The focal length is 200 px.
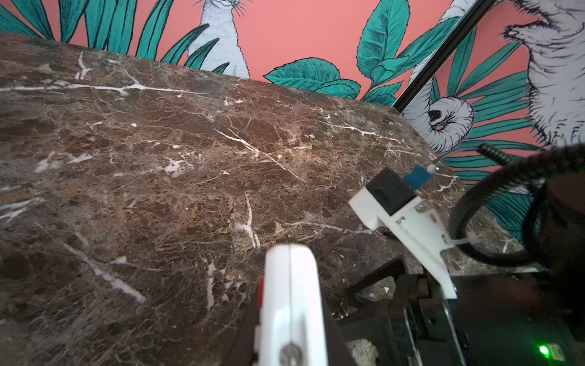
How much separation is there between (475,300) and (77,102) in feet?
1.46

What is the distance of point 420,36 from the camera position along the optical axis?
0.60 m

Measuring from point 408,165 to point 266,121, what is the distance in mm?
368

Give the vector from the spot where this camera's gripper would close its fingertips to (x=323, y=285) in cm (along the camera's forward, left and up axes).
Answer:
(14.9, -4.5, -7.0)

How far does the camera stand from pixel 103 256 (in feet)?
0.60

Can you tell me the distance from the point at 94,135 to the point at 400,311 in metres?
0.34

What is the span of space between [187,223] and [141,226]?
0.04m

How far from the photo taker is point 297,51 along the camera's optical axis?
50.8 centimetres

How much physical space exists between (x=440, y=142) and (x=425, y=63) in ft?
0.82

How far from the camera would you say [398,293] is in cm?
13.7

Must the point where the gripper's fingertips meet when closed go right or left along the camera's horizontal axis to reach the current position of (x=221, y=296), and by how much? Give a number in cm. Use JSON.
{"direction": "left", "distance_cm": 6.2}

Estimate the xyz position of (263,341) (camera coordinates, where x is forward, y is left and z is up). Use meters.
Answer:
(0.060, 0.007, -0.045)

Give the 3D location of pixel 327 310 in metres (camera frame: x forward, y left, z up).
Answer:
(0.072, -0.015, -0.044)

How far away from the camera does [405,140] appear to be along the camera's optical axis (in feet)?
1.96

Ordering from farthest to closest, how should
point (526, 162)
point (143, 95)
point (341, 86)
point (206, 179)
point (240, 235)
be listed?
point (341, 86) → point (143, 95) → point (206, 179) → point (240, 235) → point (526, 162)

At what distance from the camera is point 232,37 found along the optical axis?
0.44 metres

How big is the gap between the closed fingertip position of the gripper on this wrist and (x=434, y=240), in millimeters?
128

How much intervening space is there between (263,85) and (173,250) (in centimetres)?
38.5

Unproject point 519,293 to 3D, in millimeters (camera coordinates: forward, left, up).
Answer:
(124, -141, -66)

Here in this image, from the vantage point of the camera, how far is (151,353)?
0.06 metres

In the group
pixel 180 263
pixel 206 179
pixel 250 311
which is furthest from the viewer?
pixel 206 179

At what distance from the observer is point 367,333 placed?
4.85 inches

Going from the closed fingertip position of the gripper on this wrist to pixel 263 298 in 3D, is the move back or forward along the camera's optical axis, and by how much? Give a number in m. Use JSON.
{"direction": "back", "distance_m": 0.025}

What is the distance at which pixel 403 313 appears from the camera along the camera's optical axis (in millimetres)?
77

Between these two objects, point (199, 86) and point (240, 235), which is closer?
point (240, 235)

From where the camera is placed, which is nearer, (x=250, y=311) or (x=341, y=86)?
(x=250, y=311)

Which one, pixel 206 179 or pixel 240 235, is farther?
pixel 206 179
